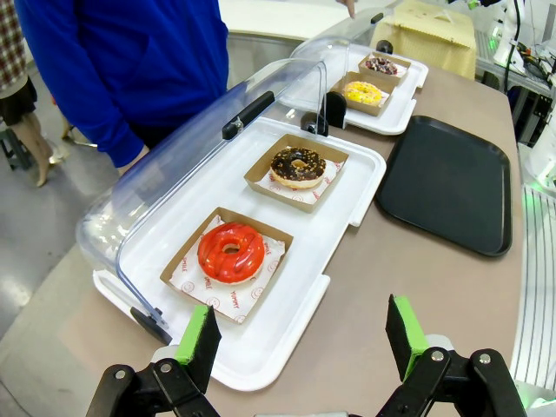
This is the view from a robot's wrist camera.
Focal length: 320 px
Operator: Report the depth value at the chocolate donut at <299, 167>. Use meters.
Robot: Around 0.531 m.
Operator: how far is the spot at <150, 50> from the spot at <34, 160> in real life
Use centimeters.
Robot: Around 261.5 cm.
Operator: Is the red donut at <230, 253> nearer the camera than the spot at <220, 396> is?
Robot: Nope.
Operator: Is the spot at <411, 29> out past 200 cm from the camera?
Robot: Nope.
